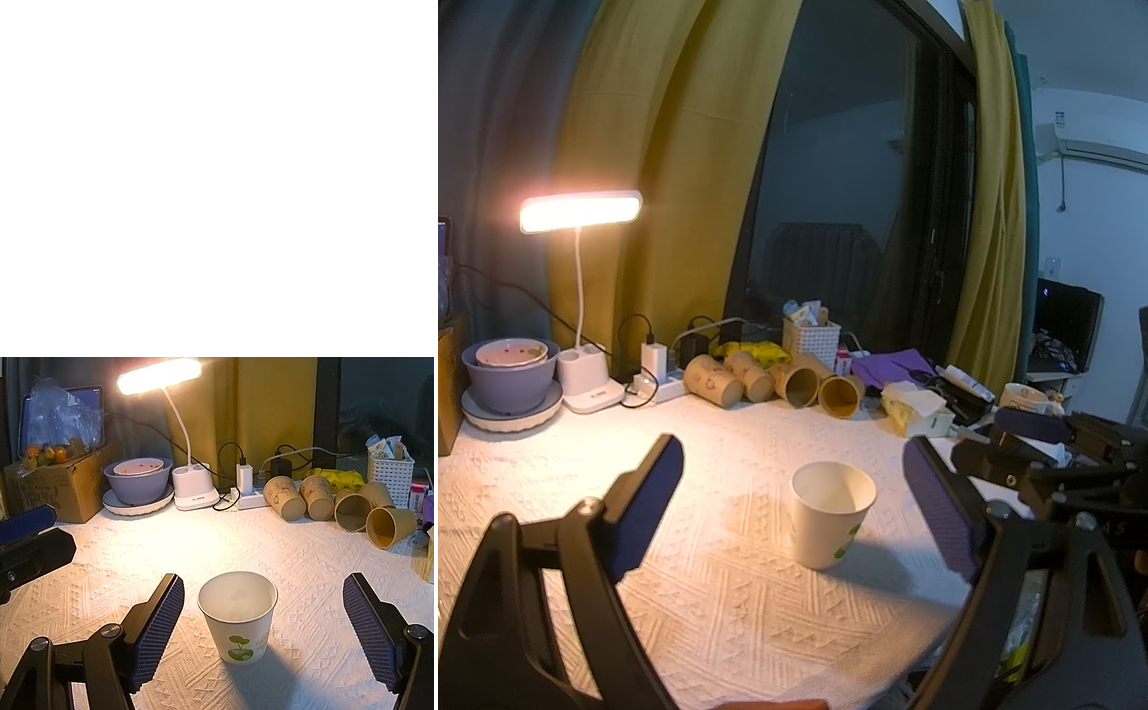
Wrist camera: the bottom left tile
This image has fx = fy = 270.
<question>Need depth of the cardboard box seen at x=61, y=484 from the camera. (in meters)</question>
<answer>Estimated at 0.504 m.</answer>
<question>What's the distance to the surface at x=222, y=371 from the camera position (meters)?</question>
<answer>Approximately 0.517 m.</answer>
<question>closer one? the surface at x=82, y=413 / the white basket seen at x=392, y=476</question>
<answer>The white basket seen at x=392, y=476, it seems.</answer>
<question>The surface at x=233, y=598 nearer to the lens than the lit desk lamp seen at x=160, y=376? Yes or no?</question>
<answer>yes</answer>
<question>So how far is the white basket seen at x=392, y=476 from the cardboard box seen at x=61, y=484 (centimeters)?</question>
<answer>It's about 70.5 cm.</answer>
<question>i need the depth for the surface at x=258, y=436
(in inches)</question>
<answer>Close to 23.0 in.</answer>
